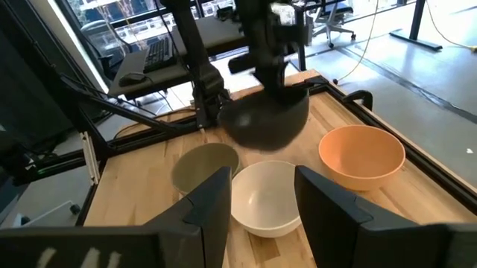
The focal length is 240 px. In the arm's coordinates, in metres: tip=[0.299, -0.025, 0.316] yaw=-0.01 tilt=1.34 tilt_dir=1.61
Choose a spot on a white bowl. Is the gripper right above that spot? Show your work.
White bowl: pixel (264, 197)
Where the gripper would land: below the image
Offset right in the image ≈ -0.031 m
Offset up in the image ≈ 0.251 m
Image right, in the arm's axes = (cos(yaw), sin(yaw)) = (cos(-0.01), sin(-0.01)) = (1.000, -0.010)
Image up, in the arm's axes = (-sin(yaw), cos(yaw)) = (0.010, 1.000)
Move = offset right × image right + offset up × image up = -0.031 × (1.000, -0.010) + 0.251 × (0.010, 1.000) = (-0.028, 0.251) m
New position = tip + move = (0.299, -0.025) + (-0.028, 0.251) = (0.271, 0.226) m
Length of the move = √((-0.028)² + 0.251²) = 0.253 m
Lined up (within 0.02 m)? 0.253 ≥ 0.02, so no
